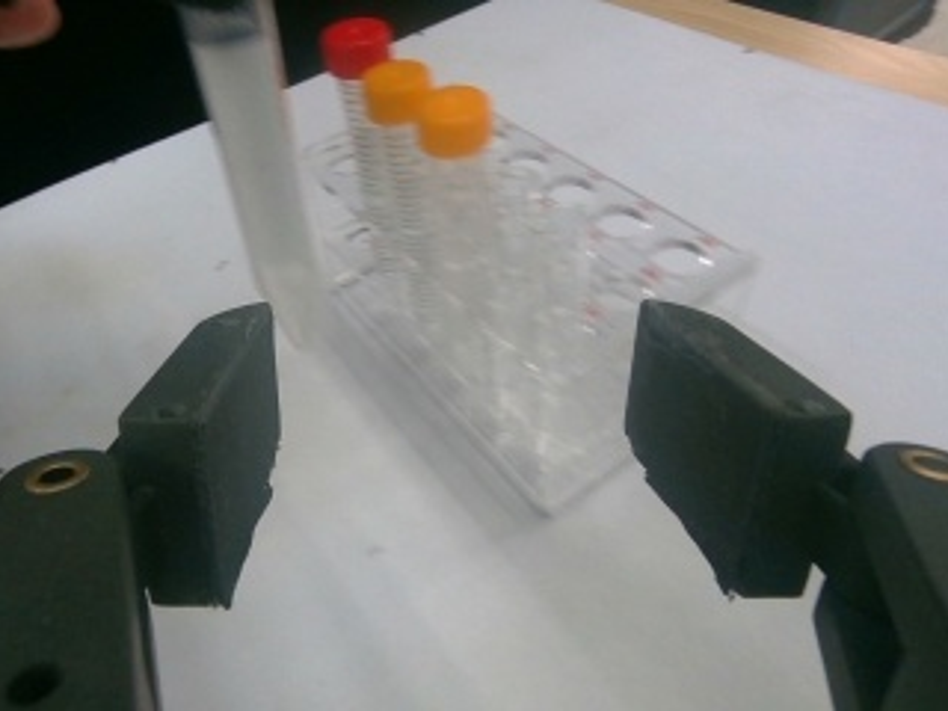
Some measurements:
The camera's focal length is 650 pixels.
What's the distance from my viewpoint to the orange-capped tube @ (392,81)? 18.5 centimetres.
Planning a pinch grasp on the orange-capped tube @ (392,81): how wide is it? Probably around 2.0 centimetres.
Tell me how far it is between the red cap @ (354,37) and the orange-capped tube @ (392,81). It comes to 2.4 centimetres.
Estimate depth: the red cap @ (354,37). It's about 19.6 centimetres away.
